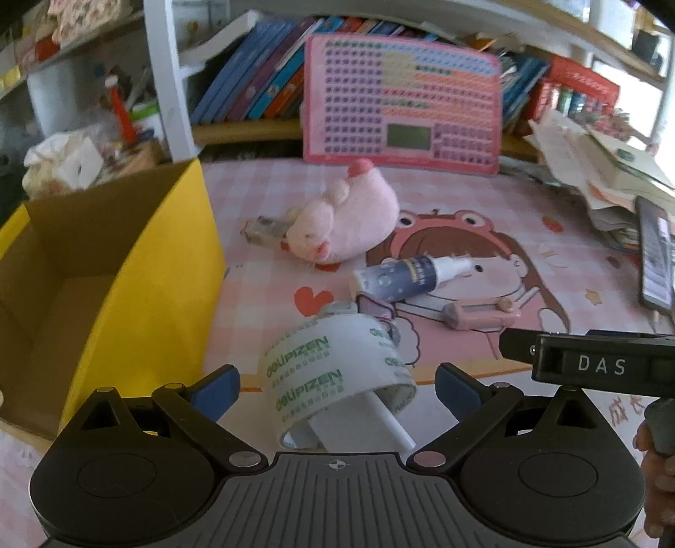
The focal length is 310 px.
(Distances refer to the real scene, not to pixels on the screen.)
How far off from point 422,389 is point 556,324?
0.542 feet

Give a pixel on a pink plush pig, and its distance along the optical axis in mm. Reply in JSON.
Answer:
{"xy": [342, 228], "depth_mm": 266}

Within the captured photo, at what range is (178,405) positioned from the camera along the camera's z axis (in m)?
0.082

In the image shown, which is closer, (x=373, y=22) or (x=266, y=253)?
(x=266, y=253)

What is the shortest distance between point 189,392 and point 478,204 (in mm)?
417

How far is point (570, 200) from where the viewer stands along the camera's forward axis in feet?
1.416

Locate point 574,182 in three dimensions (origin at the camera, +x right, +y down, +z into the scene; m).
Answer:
(0.330, -0.152, 0.330)

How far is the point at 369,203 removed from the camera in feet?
0.870

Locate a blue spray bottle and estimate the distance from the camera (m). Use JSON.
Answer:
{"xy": [405, 278], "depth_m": 0.255}

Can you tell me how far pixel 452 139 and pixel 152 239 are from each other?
0.452 meters

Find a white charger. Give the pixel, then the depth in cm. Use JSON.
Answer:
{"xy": [359, 426], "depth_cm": 16.9}

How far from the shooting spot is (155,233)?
0.159 metres

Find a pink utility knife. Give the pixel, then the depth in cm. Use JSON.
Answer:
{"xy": [481, 314], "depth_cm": 25.4}

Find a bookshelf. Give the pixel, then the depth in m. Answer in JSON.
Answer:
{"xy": [253, 84], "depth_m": 0.450}

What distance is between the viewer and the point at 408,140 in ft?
1.431

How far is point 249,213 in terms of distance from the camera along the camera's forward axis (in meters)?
0.364

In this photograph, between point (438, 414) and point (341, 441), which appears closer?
point (341, 441)

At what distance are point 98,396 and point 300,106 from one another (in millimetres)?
541

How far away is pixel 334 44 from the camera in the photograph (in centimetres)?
36.9

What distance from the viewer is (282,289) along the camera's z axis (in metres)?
0.284

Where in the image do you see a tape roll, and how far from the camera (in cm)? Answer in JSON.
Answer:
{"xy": [333, 367], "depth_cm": 14.2}

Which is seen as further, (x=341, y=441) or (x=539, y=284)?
(x=539, y=284)

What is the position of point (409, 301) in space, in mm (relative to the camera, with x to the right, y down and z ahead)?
(63, 10, 277)
